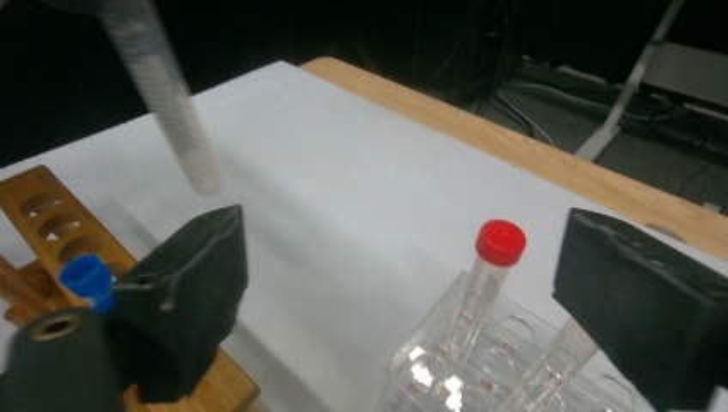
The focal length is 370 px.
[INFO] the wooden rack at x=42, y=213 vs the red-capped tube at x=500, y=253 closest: red-capped tube
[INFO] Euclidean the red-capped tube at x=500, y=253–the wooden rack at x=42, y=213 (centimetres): 27
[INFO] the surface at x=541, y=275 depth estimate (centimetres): 31
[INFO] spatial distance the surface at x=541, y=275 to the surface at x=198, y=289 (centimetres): 30
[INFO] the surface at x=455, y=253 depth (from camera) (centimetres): 32
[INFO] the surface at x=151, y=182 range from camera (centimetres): 38
